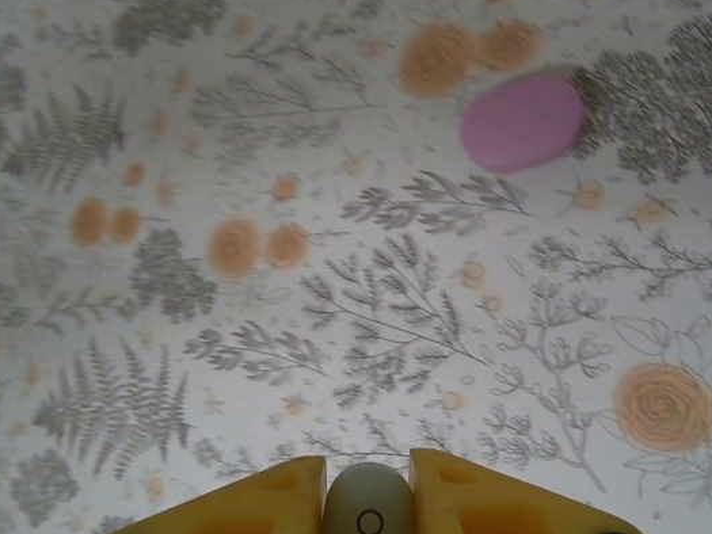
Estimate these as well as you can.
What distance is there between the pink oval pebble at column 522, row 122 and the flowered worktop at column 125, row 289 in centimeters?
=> 29.7 centimeters
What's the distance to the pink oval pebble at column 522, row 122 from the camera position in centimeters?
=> 25.9 centimeters
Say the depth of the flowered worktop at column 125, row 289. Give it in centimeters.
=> 39.0 centimeters
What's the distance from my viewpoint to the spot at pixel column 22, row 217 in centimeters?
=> 45.6 centimeters
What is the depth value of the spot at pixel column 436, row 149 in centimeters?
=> 30.3 centimeters
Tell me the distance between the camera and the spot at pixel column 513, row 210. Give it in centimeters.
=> 27.9 centimeters
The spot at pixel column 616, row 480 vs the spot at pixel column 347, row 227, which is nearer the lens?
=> The spot at pixel column 616, row 480
